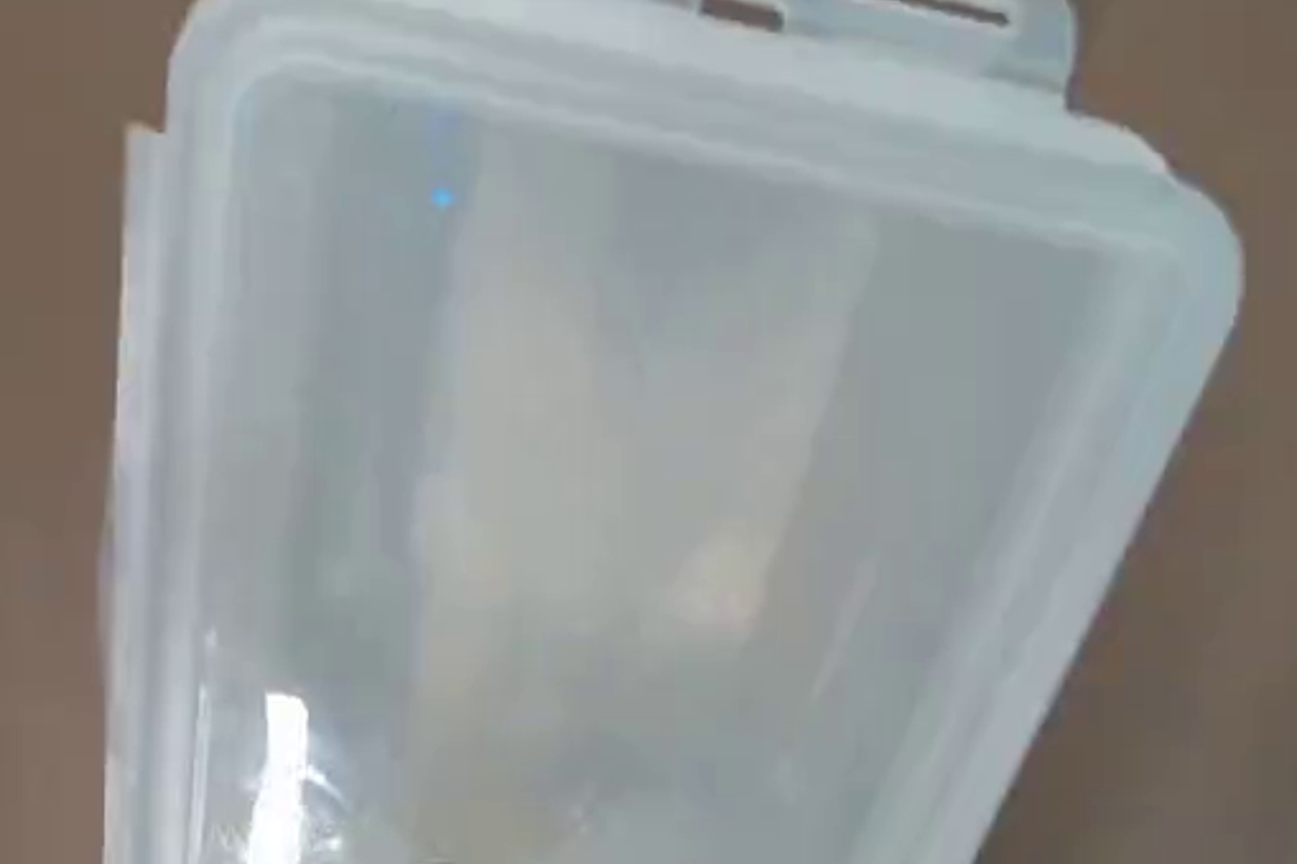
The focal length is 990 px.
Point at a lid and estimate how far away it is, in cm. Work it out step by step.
Position in the image: (666, 513)
Edges: (118, 473), (1133, 525)
Span in pixels = sqrt((1133 - 118)**2 + (525 - 473)**2) = 1016 px
Physical span ~ 27.0 cm
Depth = focal length * physical span / span in pixels = 990 * 27.0 / 1016 = 26.3 cm
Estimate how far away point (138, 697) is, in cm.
28.3
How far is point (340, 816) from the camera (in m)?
0.301
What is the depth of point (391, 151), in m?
0.231
